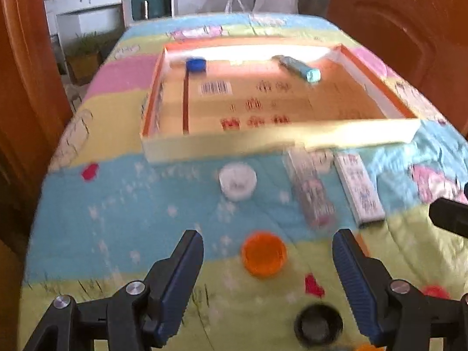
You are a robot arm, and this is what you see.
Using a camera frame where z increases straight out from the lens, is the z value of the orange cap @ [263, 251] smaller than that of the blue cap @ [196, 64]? Yes
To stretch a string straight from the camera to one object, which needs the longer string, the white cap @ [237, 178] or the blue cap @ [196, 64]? The blue cap
